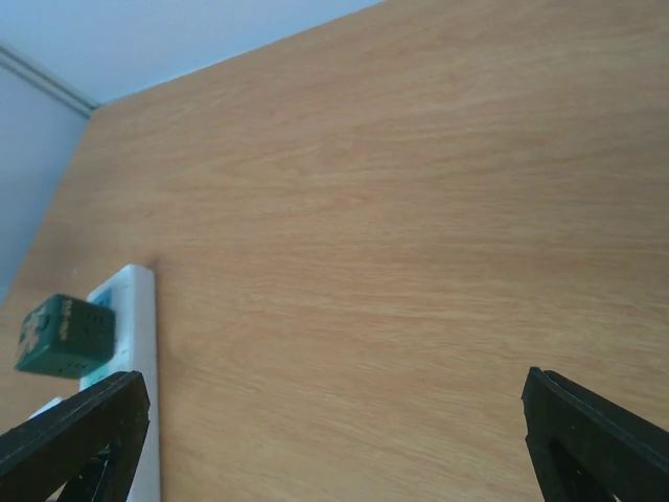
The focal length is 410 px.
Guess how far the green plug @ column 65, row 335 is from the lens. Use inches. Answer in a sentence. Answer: The green plug @ column 65, row 335 is at a depth of 13.6 inches.
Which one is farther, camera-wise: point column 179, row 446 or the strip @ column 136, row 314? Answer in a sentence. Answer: Looking at point column 179, row 446 and the strip @ column 136, row 314, the one further back is the strip @ column 136, row 314.
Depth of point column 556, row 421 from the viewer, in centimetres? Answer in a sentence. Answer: The distance between the lens and point column 556, row 421 is 8.0 centimetres.
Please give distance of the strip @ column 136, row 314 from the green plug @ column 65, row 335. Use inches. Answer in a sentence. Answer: As the crow flies, the strip @ column 136, row 314 to the green plug @ column 65, row 335 is 2.4 inches.
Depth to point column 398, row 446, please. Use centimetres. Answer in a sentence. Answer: The distance from the camera to point column 398, row 446 is 24.2 centimetres.
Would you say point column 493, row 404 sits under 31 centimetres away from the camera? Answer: yes
